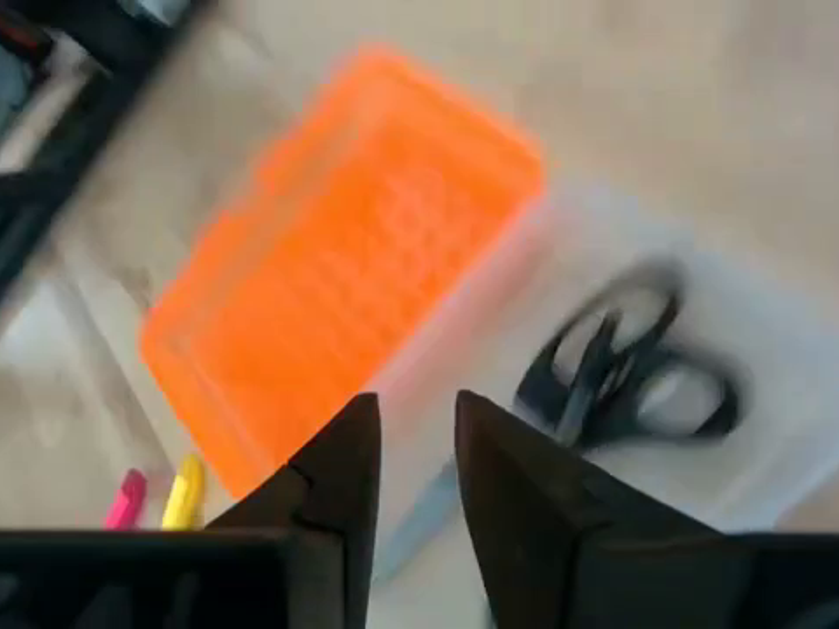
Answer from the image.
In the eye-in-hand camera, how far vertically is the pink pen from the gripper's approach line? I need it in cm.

Down: 18.1 cm

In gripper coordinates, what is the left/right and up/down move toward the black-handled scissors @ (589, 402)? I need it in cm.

Right: 7.9 cm / down: 5.4 cm

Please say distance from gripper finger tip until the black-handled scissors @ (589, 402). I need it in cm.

13.9 cm

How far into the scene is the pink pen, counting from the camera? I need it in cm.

34.6 cm

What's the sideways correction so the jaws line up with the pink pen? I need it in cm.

Left: 15.8 cm

